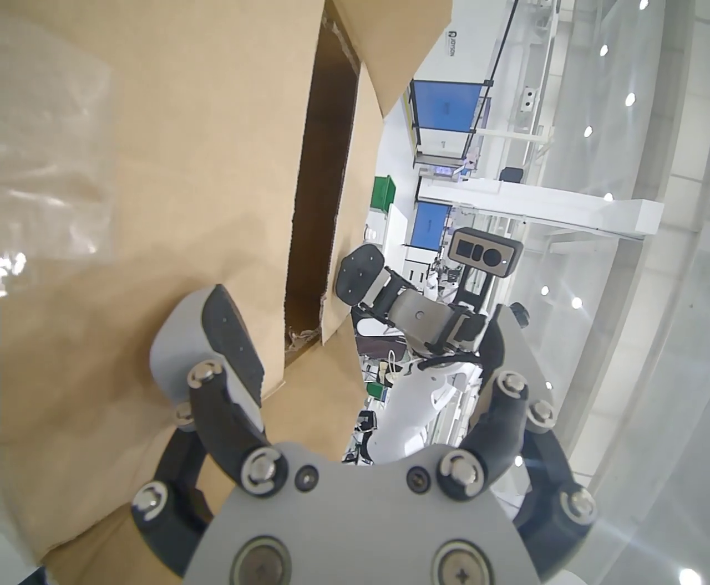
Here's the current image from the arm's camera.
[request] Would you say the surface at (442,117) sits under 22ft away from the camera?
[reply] Yep
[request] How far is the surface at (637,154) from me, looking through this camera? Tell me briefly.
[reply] It's roughly 12.5ft from the lens.
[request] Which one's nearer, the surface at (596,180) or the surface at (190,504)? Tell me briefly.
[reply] It looks like the surface at (190,504) is nearer.
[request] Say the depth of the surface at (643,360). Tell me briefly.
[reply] Maybe 13.5ft.
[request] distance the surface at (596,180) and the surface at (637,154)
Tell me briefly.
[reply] Roughly 2.4ft.
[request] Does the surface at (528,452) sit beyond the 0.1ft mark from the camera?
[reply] Yep
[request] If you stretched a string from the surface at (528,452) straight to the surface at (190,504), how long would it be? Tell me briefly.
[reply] Roughly 0.3ft in a straight line.
